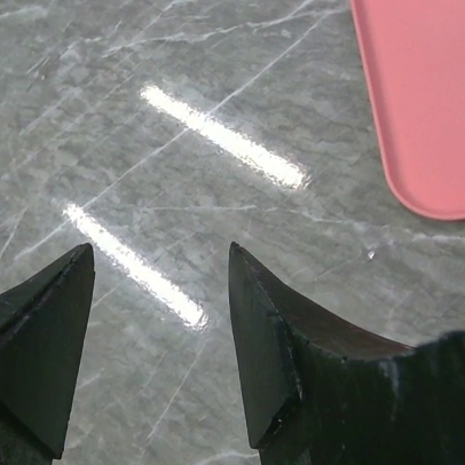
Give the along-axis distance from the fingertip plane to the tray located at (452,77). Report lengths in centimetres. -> around 16.4cm
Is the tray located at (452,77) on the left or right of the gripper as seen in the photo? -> right
